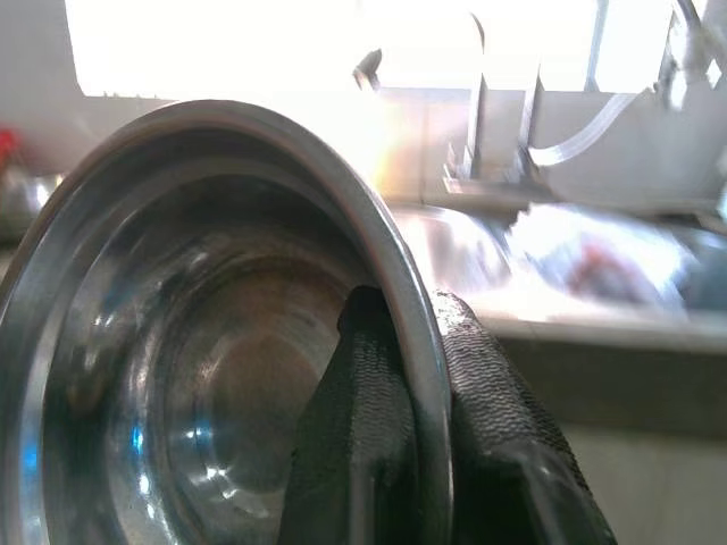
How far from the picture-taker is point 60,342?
0.132m

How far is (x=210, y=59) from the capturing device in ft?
2.953

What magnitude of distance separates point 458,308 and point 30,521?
128 mm

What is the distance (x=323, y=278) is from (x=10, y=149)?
995 mm

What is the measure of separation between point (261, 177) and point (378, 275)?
2.26 inches

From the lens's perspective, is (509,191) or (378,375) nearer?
(378,375)

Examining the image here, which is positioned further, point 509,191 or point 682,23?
point 509,191

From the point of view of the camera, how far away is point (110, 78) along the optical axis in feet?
3.047

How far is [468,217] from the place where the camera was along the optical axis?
29.20 inches

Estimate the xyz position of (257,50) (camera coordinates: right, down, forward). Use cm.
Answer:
(-20.6, -42.1, 88.2)

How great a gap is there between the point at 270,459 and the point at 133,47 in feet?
3.356

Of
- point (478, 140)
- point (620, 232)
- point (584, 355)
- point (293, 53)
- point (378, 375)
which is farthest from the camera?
point (293, 53)

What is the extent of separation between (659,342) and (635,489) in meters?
0.140

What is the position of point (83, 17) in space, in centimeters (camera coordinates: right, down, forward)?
(-55.3, -49.4, 89.7)

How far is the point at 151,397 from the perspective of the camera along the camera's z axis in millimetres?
142

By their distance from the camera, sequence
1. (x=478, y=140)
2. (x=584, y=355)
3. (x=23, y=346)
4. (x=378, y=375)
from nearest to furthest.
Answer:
1. (x=378, y=375)
2. (x=23, y=346)
3. (x=584, y=355)
4. (x=478, y=140)

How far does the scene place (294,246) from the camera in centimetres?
12.6

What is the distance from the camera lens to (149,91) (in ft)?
3.021

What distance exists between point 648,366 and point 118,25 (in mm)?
1054

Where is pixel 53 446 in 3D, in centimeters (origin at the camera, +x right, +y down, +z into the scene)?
(-8.8, 5.1, 12.9)

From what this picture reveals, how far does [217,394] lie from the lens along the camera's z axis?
0.463 feet

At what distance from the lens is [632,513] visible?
38.2 centimetres
